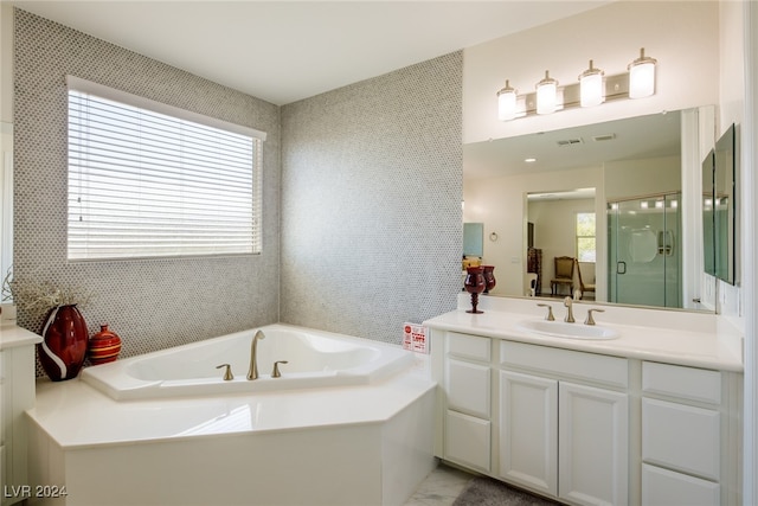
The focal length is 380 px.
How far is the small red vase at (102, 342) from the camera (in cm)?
227.0
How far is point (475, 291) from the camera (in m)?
2.365
